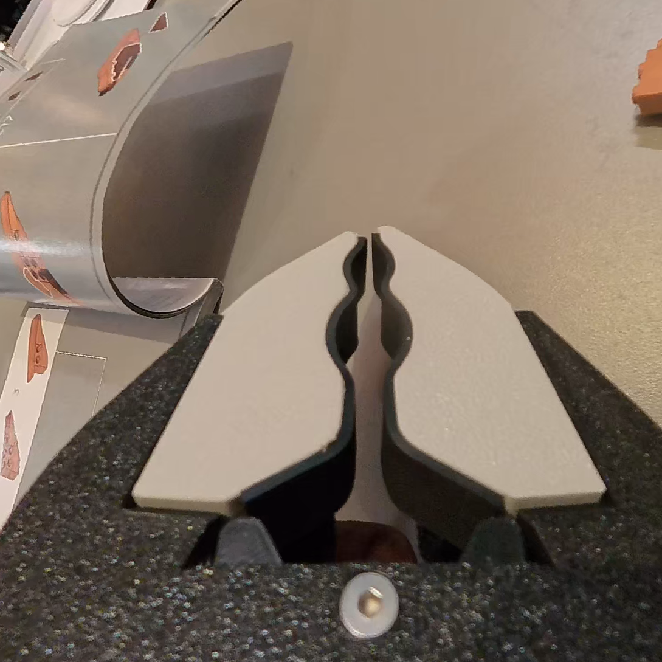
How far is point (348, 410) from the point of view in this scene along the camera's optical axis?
0.078 metres

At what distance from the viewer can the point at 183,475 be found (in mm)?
71

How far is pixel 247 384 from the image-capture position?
0.083 meters

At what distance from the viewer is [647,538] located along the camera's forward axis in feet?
0.194

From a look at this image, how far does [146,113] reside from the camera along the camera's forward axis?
10.43 inches

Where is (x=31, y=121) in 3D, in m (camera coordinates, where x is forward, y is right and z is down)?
(0.199, -0.119, -0.085)

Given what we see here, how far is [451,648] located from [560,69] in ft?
0.512

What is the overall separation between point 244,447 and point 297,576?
0.072 feet

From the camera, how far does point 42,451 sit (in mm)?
231

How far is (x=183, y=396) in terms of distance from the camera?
0.271 feet

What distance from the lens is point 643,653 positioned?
48 mm

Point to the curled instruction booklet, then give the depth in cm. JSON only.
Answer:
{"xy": [56, 168], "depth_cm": 17.4}

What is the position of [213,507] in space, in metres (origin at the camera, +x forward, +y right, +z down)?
(0.068, -0.015, 0.022)
